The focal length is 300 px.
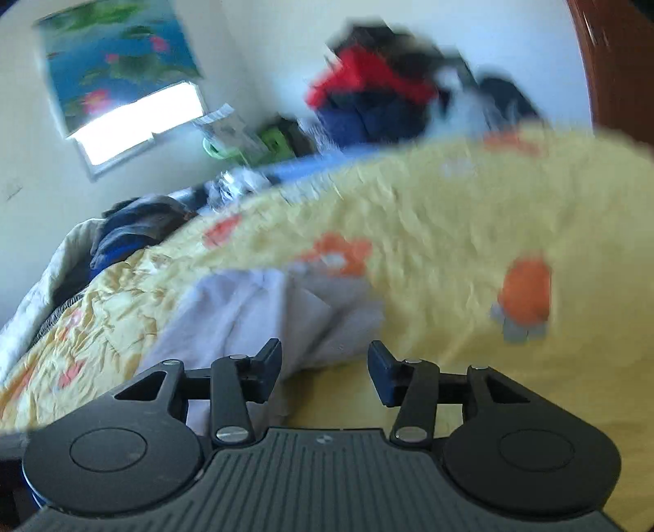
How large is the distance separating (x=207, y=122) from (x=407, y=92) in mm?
1366

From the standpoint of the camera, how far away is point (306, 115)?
2.284 m

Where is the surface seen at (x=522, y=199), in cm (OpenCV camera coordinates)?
(22.7, -8.4, 28.4)

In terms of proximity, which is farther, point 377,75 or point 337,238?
point 377,75

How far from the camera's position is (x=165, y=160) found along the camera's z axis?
1.918m

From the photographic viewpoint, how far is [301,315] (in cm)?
20.8

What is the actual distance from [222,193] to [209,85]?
198.3cm

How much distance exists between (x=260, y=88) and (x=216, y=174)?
97.7 cm

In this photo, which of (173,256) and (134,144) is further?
(134,144)

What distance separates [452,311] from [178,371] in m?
0.187

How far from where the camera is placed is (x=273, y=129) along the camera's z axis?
2179 mm

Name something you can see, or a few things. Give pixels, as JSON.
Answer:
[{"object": "window", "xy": [139, 123]}]

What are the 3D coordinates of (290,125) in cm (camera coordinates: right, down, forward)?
(-27.2, -121.4, 228.6)

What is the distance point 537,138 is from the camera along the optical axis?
1.324 ft

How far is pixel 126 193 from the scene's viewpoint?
5.723ft

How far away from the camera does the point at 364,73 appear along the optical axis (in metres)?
1.162

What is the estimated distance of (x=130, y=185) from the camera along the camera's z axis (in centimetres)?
175.5

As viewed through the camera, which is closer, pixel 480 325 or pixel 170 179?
pixel 480 325
